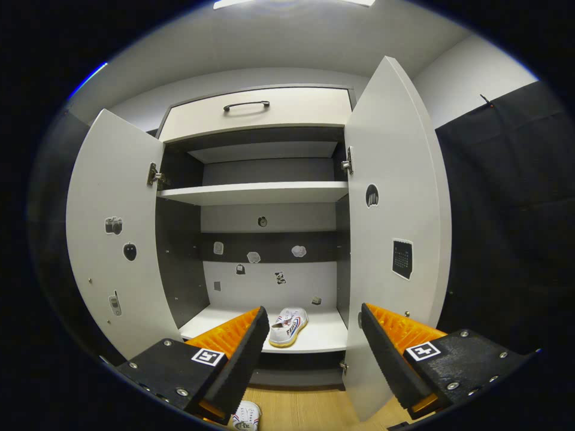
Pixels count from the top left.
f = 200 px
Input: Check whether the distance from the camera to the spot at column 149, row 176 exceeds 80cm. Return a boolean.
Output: False
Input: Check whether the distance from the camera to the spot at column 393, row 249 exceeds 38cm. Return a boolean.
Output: False
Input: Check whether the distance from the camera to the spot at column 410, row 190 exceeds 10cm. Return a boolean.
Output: True
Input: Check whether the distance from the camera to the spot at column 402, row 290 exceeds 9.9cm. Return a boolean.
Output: True
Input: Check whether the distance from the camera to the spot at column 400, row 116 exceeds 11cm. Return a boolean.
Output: True
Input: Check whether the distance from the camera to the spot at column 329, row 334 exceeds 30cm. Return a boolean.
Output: True
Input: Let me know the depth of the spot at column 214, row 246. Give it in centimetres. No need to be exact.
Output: 68
